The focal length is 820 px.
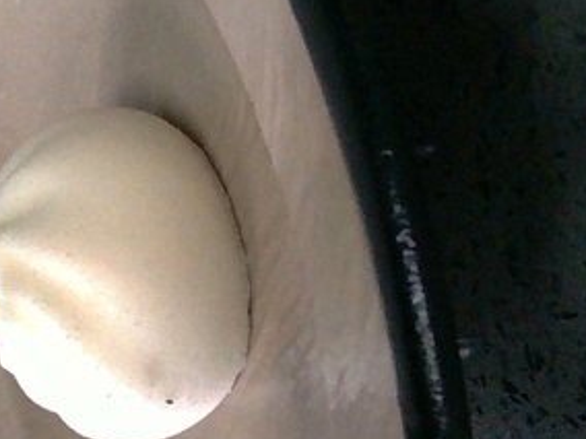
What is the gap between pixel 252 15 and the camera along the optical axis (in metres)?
0.090

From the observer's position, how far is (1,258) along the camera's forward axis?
12.5 centimetres

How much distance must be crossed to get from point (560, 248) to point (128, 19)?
3.43 inches

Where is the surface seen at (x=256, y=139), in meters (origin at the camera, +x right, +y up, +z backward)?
(-0.006, 0.012, -0.125)

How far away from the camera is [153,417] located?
0.417 feet

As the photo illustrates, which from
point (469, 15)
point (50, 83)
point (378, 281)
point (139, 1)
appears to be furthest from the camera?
point (50, 83)

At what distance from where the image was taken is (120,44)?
0.158 m

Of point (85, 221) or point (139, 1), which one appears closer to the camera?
point (85, 221)

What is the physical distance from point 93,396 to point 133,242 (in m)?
0.026

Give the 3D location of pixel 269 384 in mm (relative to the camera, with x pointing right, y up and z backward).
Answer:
(-4, -27, -135)

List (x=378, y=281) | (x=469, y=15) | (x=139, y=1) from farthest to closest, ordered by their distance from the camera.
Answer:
1. (x=139, y=1)
2. (x=469, y=15)
3. (x=378, y=281)

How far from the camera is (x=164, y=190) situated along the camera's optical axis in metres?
0.126

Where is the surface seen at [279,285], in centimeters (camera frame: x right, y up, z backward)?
(-0.2, -1.0, -12.6)

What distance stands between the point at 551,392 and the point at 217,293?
5.1 centimetres

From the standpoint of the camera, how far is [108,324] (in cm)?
11.9

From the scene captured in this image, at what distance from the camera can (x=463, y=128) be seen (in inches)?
4.68

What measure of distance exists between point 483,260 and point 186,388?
49 mm

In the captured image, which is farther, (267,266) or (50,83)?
(50,83)

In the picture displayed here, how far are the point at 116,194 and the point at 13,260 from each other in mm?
19

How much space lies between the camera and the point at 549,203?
0.108 metres

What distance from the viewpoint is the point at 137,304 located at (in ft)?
0.392

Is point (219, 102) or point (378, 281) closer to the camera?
point (378, 281)
